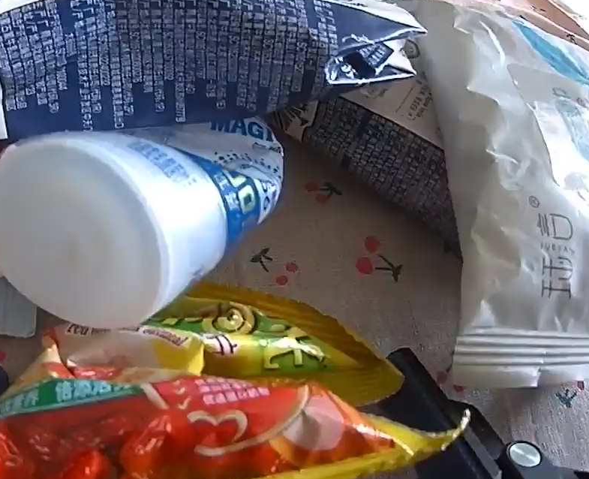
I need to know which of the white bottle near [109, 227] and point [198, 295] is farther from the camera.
Point [198, 295]
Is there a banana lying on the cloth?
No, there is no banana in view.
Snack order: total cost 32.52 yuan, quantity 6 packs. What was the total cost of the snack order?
The total cost was 32.52 yuan.
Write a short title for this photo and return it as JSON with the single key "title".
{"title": "Assorted Packages on a Cherry-Print Cloth"}
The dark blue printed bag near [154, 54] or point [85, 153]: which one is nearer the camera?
Point [85, 153]
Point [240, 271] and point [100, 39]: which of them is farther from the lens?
Point [240, 271]
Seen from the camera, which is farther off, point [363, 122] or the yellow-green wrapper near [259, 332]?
Point [363, 122]
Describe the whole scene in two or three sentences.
Several packaged items lie close together on a pale cloth printed with small red cherries. A white container lies on its side with its round end facing the camera, surrounded by dark blue printed packs, a white packet, and red and yellow-green snack wrappers. Part of a black object with a round metallic fastener shows at the bottom.
